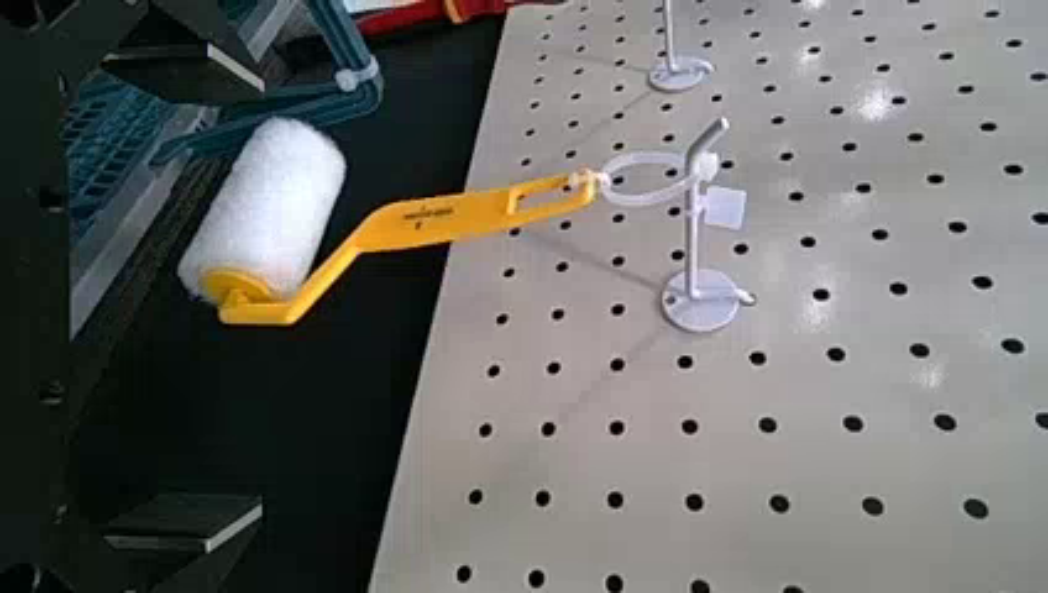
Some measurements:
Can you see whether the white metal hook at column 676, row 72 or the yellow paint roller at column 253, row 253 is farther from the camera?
The white metal hook.
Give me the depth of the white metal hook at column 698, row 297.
23.6 centimeters.
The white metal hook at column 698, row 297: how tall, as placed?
9.0 centimeters.
